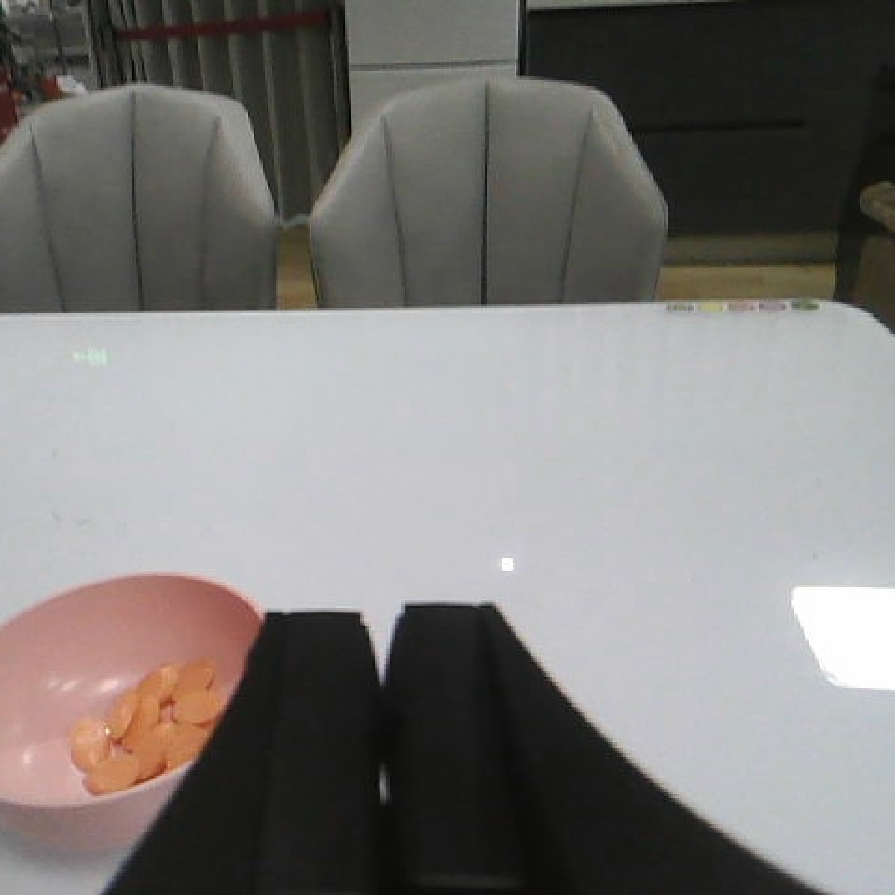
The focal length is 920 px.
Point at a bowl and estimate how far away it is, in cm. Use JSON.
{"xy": [56, 666], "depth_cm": 41.5}
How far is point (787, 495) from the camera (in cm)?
57.5
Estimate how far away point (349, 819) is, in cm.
7.9
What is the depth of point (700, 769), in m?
0.391
